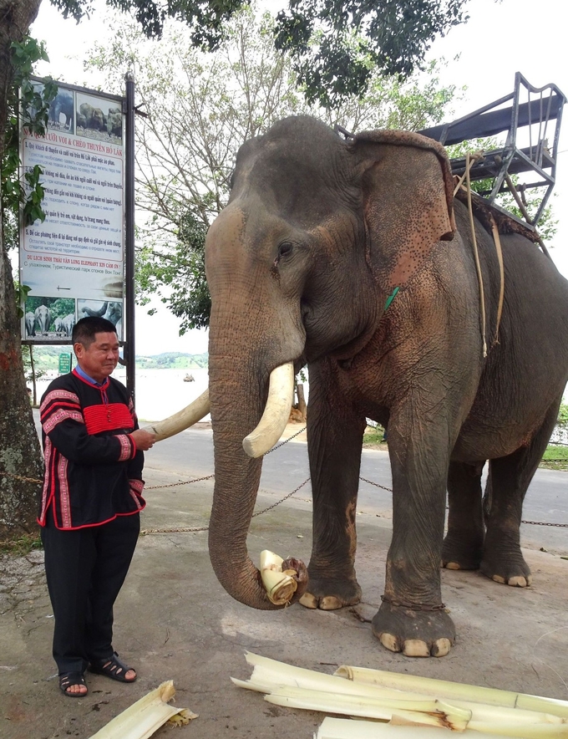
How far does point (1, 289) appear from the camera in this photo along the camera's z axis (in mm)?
4820

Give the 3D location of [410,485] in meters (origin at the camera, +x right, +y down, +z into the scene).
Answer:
(0.65, 0.60, 3.58)

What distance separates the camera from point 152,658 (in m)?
3.25

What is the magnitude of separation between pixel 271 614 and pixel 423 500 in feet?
3.65

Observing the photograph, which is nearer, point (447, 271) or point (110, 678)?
point (110, 678)

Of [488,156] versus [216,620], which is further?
[488,156]

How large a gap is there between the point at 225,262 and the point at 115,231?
2702mm

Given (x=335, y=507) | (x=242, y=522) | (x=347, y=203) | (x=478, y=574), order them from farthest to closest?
(x=478, y=574) > (x=335, y=507) > (x=347, y=203) > (x=242, y=522)

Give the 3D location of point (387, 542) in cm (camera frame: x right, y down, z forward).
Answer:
(86, 145, 581)

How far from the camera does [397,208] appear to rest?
3.48 meters

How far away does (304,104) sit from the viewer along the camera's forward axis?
643 inches

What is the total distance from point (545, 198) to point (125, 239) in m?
3.18

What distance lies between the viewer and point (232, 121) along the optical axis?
1664 cm

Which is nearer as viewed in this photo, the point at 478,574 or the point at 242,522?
the point at 242,522

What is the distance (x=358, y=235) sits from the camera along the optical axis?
3.52 m

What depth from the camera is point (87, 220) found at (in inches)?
210

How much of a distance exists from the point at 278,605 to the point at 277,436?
2.26 feet

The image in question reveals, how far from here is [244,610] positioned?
3902 millimetres

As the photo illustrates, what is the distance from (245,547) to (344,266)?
144 centimetres

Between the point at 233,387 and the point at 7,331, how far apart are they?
2.57m

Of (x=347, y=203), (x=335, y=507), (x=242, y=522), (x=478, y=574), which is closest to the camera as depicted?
(x=242, y=522)

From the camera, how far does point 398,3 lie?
7.39 meters

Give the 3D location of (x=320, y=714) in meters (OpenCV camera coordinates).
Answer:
(0.15, 1.39, 2.80)
